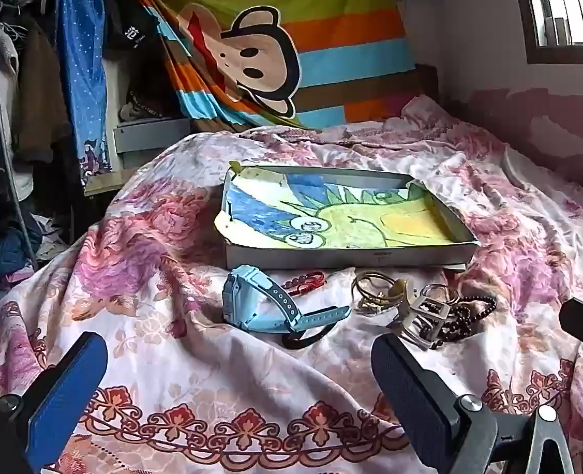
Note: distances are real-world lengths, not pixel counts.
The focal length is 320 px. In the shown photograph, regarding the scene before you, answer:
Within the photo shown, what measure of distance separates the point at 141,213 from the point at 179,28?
1319mm

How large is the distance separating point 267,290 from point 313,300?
0.216ft

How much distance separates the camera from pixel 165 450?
0.496 feet

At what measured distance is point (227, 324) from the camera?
0.901 feet

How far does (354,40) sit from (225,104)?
0.871 metres

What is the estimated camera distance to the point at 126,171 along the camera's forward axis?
3.987ft

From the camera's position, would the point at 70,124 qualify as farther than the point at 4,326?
Yes

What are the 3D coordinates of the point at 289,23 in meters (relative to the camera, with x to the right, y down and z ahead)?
(0.037, -1.172, 1.474)

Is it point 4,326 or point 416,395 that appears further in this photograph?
point 4,326

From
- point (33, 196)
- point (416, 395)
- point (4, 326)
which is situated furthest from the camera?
point (33, 196)

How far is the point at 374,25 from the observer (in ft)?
5.056

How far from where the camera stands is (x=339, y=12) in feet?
4.939

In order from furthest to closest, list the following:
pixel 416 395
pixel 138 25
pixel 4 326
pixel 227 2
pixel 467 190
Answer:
1. pixel 227 2
2. pixel 138 25
3. pixel 467 190
4. pixel 4 326
5. pixel 416 395

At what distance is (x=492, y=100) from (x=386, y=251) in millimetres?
1574

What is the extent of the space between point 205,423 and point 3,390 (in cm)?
16.3

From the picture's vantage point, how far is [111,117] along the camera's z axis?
1.284 meters

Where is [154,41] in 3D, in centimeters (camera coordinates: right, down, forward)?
(-59.4, -92.0, 117.4)

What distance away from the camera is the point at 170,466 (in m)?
0.141

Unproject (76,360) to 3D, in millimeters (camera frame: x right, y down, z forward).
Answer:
(-63, 38, 74)

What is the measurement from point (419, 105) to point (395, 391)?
1.812 metres

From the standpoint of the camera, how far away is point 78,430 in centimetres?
14.6

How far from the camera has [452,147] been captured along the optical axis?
4.177 feet

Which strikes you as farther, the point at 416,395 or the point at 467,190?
the point at 467,190
